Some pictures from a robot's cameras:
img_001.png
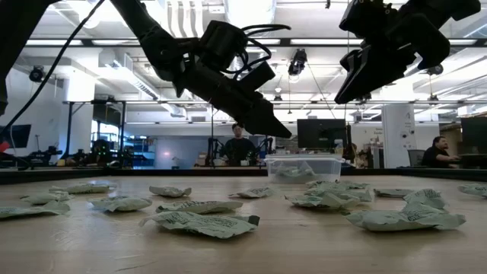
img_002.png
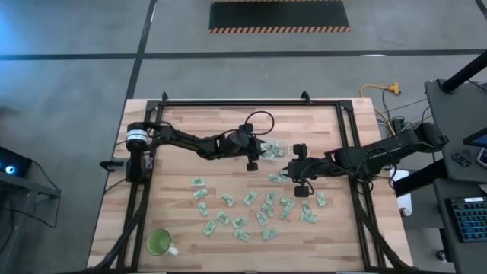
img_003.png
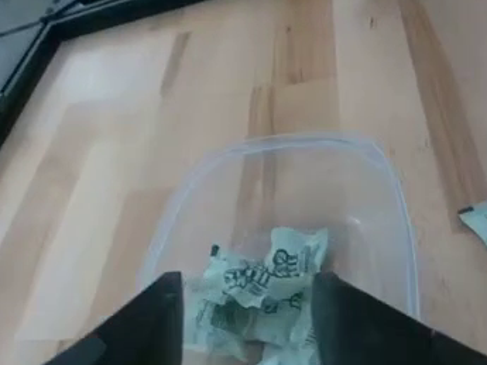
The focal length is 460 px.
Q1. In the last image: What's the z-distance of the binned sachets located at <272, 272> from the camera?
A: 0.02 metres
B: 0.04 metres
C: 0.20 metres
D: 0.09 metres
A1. C

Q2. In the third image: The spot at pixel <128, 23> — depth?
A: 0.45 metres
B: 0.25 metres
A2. A

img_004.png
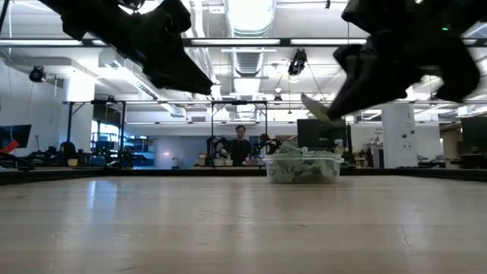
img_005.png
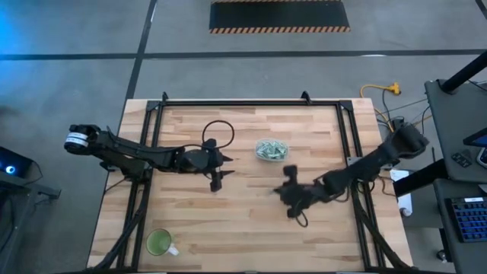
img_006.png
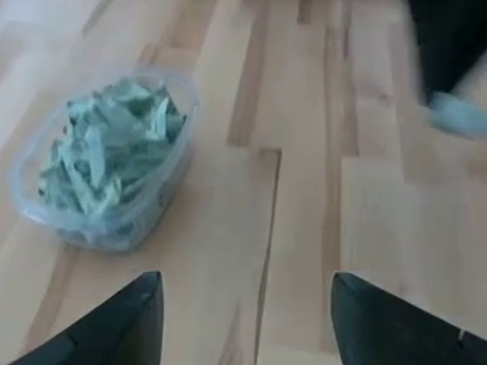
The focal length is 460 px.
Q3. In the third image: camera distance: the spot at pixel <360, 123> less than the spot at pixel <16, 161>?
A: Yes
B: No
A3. A

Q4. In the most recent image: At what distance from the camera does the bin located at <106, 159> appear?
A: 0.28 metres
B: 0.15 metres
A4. A

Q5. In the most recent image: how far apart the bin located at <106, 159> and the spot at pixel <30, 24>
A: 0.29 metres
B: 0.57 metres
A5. A

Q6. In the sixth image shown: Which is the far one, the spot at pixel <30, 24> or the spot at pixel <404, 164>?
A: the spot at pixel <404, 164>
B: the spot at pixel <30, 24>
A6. B

